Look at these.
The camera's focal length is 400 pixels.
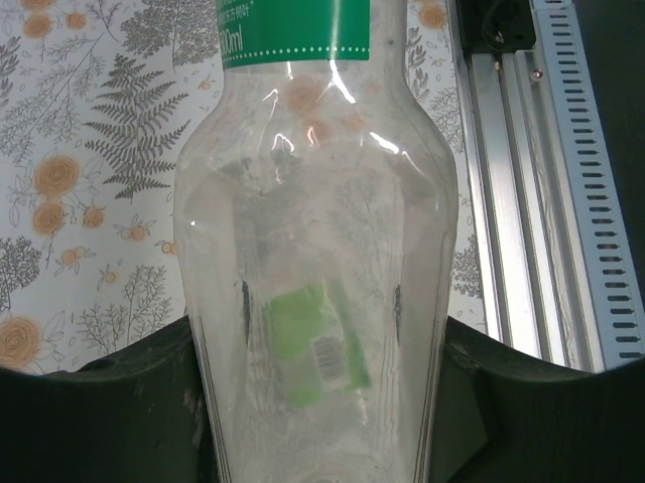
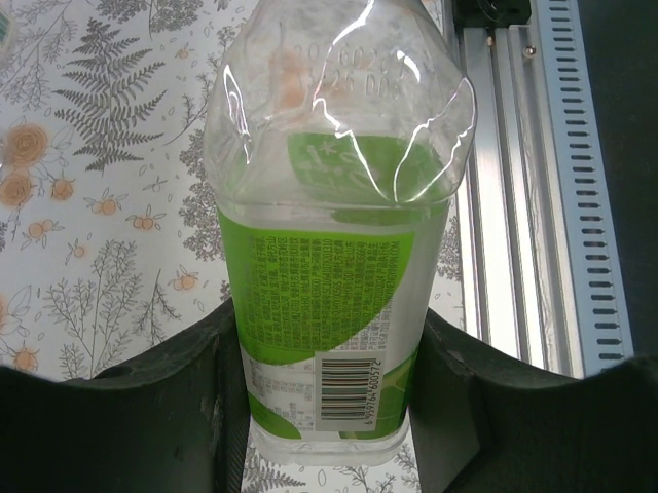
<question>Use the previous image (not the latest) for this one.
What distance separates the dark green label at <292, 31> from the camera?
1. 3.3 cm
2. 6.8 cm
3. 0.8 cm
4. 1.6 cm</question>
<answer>2</answer>
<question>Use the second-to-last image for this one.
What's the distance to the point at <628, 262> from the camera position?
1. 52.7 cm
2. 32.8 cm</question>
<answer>2</answer>
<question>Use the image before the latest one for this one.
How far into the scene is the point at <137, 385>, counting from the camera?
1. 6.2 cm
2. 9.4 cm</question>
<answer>1</answer>
